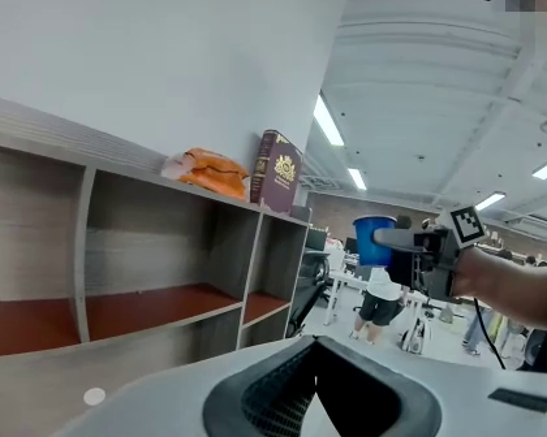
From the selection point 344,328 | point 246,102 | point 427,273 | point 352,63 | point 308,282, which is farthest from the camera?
point 344,328

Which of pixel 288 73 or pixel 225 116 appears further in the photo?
pixel 288 73

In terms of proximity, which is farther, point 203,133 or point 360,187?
point 360,187

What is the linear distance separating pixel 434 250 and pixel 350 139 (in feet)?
10.490

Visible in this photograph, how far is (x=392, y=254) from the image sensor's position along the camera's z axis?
0.271 meters

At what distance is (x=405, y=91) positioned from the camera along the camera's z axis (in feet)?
5.259

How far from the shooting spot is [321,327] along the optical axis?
7.583ft

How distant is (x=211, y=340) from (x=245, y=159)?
49.4cm

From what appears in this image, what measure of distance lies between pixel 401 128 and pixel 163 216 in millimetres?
2865

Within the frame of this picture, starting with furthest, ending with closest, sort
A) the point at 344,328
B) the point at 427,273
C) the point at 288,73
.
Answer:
the point at 344,328 → the point at 288,73 → the point at 427,273

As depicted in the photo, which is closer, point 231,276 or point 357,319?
point 231,276

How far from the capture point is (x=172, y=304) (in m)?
0.339

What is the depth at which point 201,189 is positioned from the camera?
11.99 inches

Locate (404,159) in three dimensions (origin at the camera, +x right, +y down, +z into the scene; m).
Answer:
(2.192, -1.086, 2.879)

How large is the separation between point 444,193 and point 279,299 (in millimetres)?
4308

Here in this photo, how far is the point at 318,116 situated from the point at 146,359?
2.224m

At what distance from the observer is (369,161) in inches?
135.92

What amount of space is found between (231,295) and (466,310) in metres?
5.059

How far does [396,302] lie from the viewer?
1.716 metres

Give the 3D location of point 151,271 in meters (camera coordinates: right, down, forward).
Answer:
(-0.252, 0.101, 0.375)

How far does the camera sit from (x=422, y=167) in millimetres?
2837

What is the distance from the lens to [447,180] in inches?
109.35

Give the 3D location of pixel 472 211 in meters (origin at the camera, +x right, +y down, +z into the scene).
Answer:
(0.300, -0.020, 0.211)
